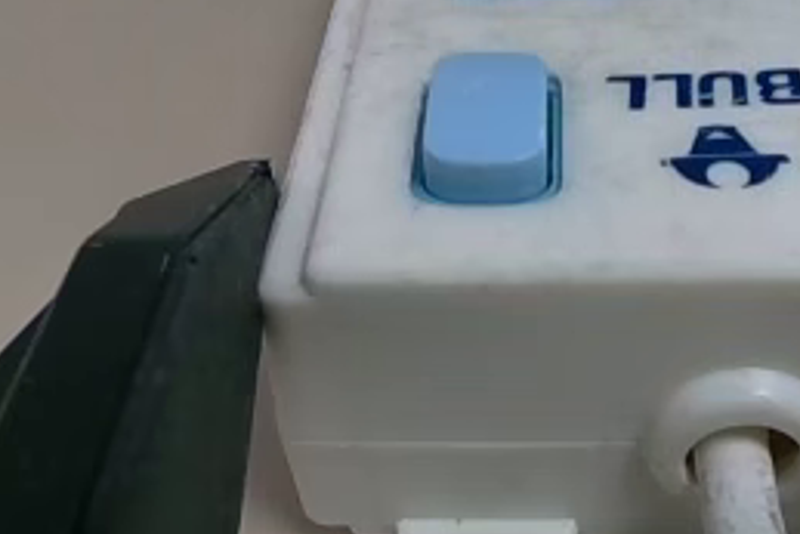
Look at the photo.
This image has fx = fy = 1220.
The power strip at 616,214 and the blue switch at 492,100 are 1.5 centimetres apart.
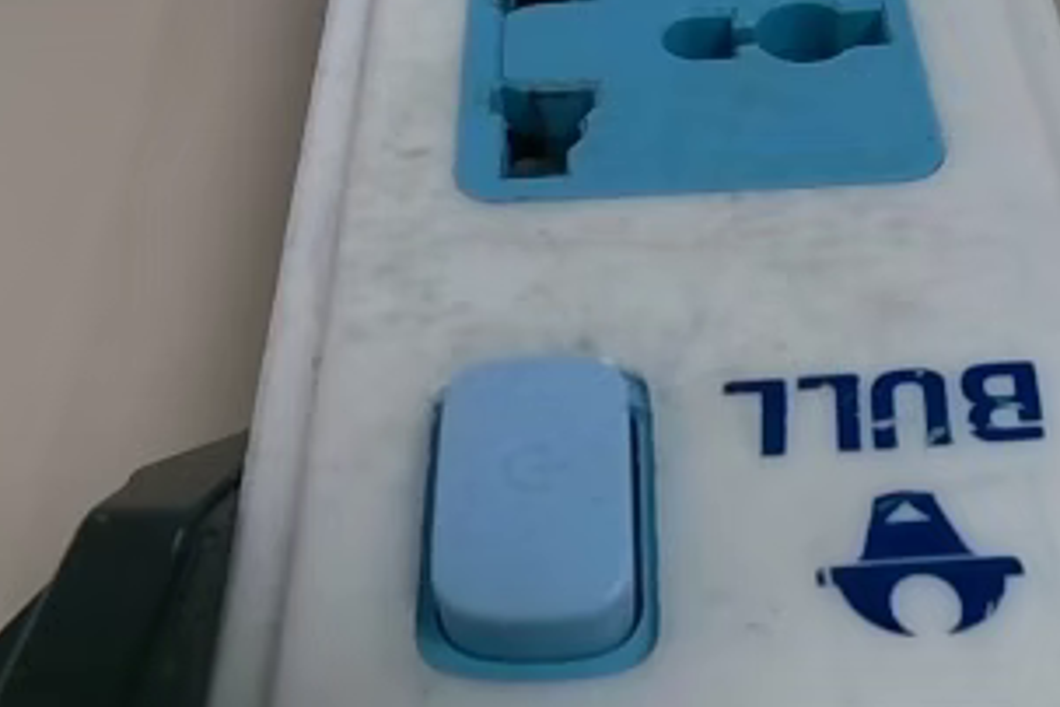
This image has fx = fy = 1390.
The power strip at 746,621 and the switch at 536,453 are 1.4 centimetres apart.
